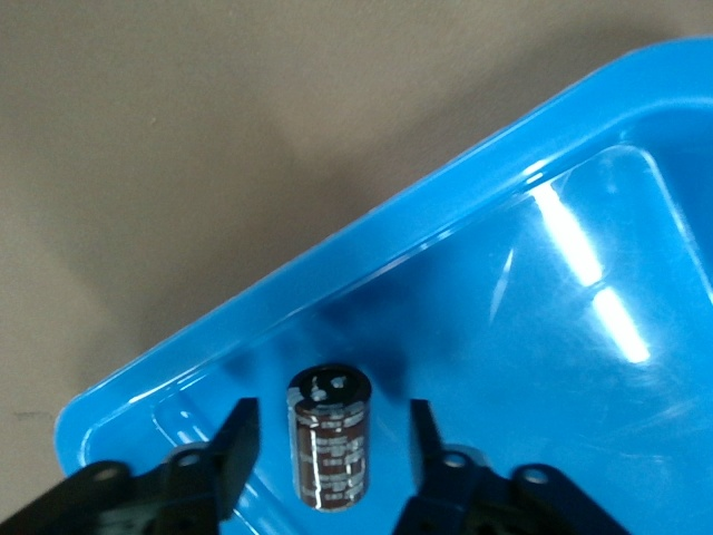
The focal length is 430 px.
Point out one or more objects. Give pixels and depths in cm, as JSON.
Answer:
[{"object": "electrolytic capacitor", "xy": [330, 438], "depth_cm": 14.4}]

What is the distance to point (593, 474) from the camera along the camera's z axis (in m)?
0.17

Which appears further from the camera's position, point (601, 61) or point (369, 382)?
point (369, 382)

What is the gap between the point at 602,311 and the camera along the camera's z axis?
14.3 cm

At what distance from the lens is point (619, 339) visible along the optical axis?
0.477 feet

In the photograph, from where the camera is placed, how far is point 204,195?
0.494 ft

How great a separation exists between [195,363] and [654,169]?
0.15 meters

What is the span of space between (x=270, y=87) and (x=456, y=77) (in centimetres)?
5.7

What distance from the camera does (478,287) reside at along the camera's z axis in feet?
0.48

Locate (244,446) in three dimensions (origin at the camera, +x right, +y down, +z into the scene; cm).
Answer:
(-3.8, 5.7, 14.1)

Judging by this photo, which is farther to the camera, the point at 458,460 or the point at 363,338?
the point at 363,338

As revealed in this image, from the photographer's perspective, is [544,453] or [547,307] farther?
[544,453]

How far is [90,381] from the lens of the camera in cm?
18.9

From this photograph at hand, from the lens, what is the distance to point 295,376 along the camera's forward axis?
154mm

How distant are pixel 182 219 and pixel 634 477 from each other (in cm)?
19.5

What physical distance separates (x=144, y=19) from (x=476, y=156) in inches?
4.37

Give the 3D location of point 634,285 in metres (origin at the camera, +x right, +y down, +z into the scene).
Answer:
(0.088, 0.004, 0.138)

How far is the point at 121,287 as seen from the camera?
0.17 meters
